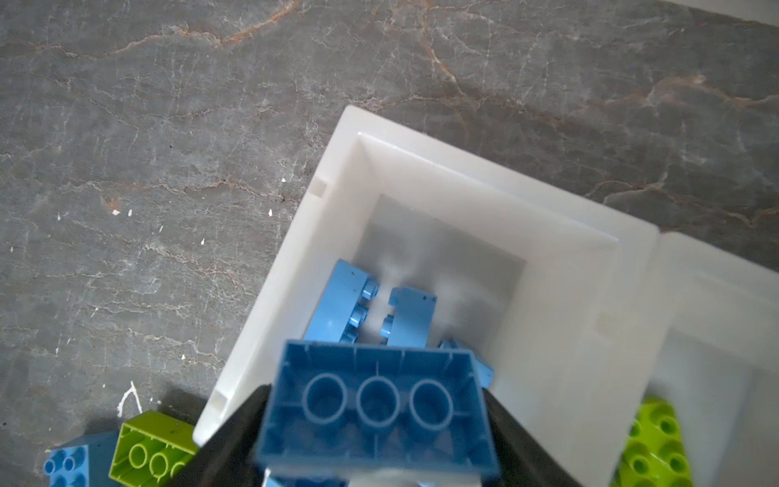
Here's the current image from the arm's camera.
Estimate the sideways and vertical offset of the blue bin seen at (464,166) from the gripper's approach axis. 4 centimeters to the right; 7 centimeters up
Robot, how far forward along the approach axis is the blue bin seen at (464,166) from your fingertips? roughly 4 centimeters
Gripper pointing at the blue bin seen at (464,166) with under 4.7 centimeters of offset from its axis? no
